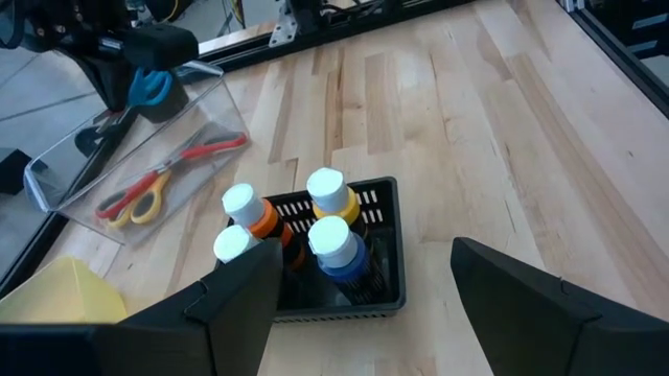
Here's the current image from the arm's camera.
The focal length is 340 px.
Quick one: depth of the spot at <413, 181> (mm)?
About 342 millimetres
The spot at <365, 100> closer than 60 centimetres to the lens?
Yes
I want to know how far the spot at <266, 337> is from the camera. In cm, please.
About 9.1 centimetres
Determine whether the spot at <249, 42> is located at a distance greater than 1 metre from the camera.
No
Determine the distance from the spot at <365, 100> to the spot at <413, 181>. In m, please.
About 0.161 metres
